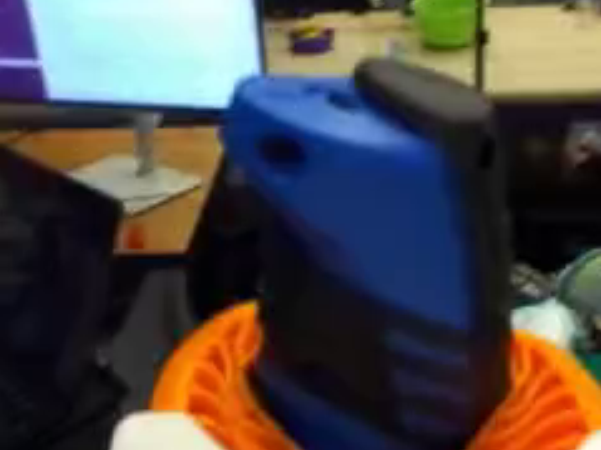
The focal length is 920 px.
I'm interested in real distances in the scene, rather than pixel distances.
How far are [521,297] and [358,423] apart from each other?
0.98 m

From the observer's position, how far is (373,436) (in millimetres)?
147

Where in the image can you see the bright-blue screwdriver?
(368, 225)

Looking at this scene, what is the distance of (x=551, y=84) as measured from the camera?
1.98m

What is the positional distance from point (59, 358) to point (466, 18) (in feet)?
5.18

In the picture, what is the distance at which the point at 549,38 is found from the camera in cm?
229.6

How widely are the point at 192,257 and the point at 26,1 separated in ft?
1.50

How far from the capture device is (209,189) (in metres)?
1.45

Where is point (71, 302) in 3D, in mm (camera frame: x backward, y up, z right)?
(-859, -73, -209)

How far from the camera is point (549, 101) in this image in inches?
76.93

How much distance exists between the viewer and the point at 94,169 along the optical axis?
1529 mm

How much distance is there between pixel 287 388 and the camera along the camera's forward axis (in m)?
0.15

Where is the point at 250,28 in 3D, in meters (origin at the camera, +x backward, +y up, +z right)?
(-1.340, 0.278, -0.069)

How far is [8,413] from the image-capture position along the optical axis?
852 millimetres

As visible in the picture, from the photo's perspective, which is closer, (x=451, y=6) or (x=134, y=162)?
(x=134, y=162)

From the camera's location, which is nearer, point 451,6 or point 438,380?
point 438,380

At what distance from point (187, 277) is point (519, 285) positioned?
493 mm
